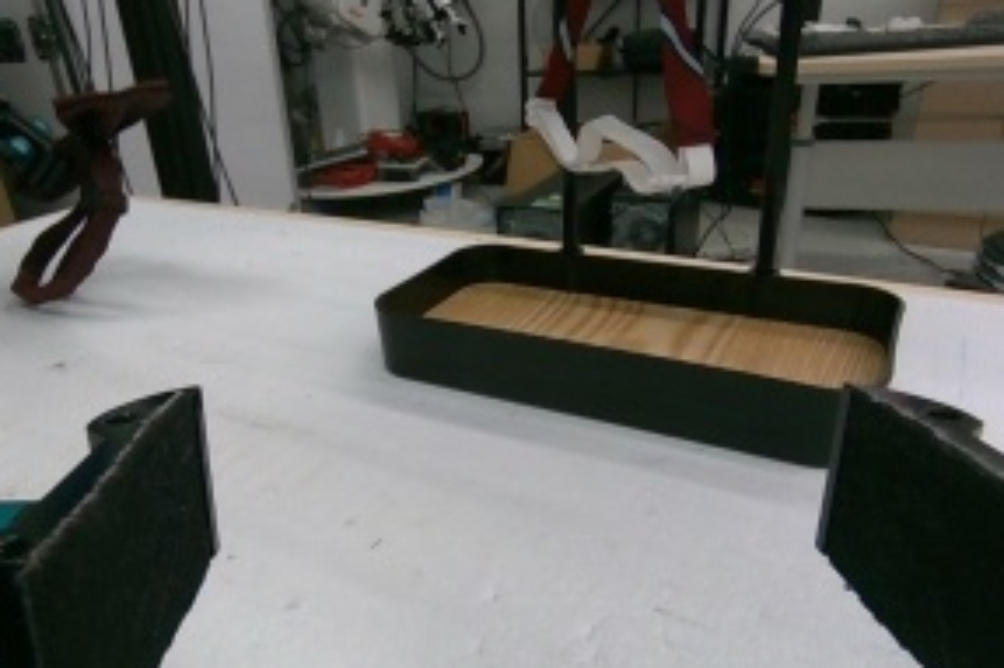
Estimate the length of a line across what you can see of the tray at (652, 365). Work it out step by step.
True size ≈ 19.6 cm
Opposite edges: (380, 320), (888, 381)
Size in pixels = sqrt((888 - 380)^2 + (381 - 320)^2) = 512 px
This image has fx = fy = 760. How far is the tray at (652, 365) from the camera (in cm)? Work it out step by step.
Distance = focal length * true size / size in pixels = 760 * 19.6 / 512 = 29.1 cm
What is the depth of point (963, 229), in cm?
216.4
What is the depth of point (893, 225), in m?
2.300
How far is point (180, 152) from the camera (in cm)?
140.9
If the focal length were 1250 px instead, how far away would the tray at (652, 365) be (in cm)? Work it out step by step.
Distance = focal length * true size / size in pixels = 1250 * 19.6 / 512 = 47.9 cm
